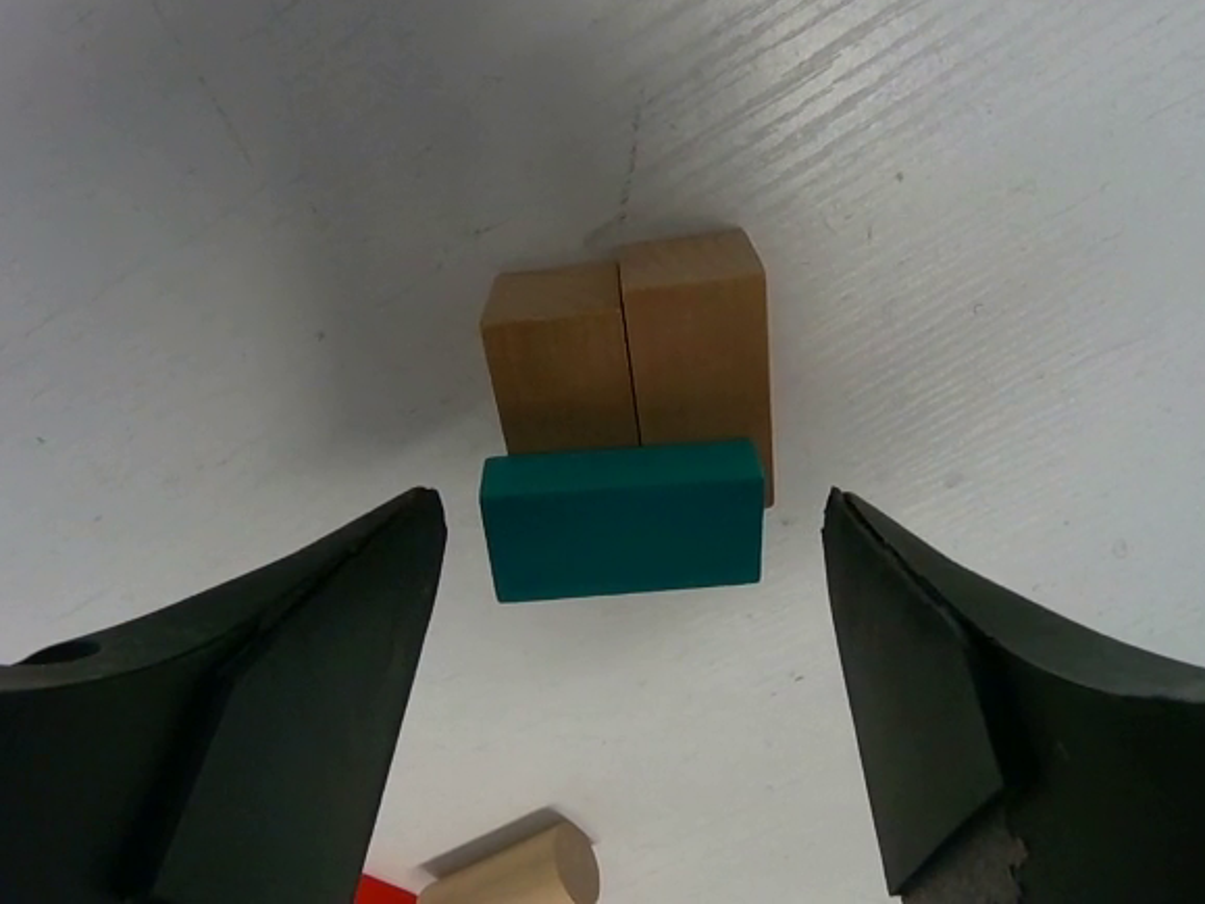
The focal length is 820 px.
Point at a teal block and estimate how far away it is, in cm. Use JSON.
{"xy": [623, 519], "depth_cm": 14.5}
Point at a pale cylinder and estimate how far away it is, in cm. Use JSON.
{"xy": [515, 867], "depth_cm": 23.4}
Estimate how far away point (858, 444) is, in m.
0.19
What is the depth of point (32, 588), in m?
0.19
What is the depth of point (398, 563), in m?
0.13
